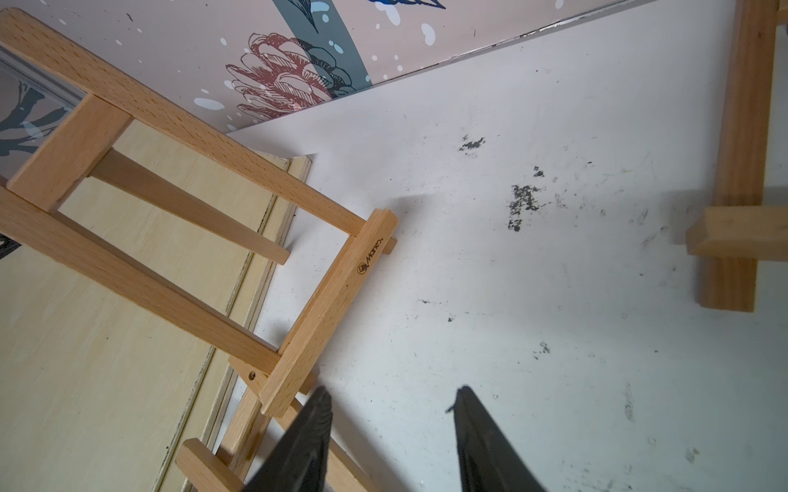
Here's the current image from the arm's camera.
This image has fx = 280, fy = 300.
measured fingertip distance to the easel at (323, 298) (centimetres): 16.6
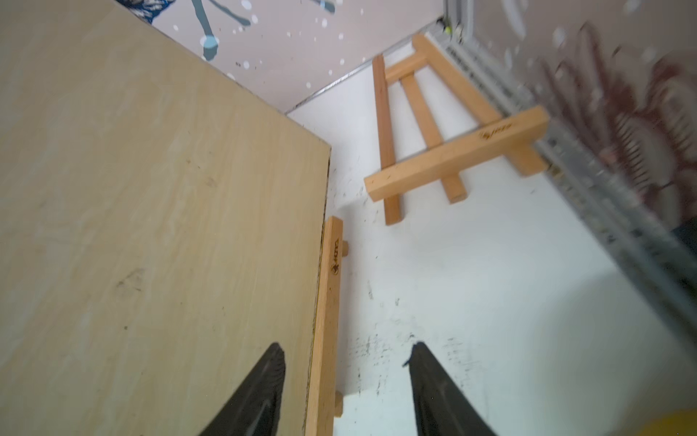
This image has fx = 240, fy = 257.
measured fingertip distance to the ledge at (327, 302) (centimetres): 15.2
